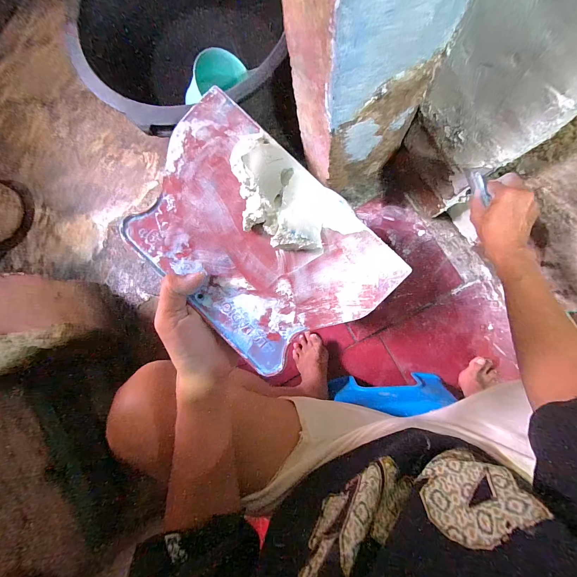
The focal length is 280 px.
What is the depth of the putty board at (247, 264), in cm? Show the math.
Edge pixels: (176, 127), (364, 317)
True size ≈ 20.6 cm
Apparent size = √((364 − 176)² + (317 − 127)²) = 267 px
Depth = focal length × true size / apparent size = 280 × 20.6 / 267 = 21.6 cm
